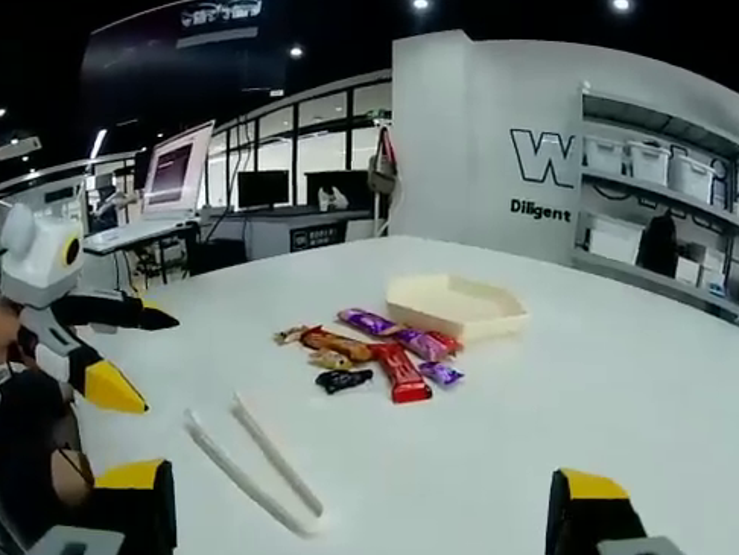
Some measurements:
Operator: How distant is the spot at (561,148) from the spot at (263,355)?
[A] 299.7 centimeters
[B] 140.6 centimeters
Robot: A
Operator: Quick one: the spot at (520,531) nearer the lens than the spot at (371,420)?
[A] No
[B] Yes
Robot: B
Operator: What's the range from the camera to the spot at (561,148)?
[A] 107.0 centimeters
[B] 232.8 centimeters
Robot: B
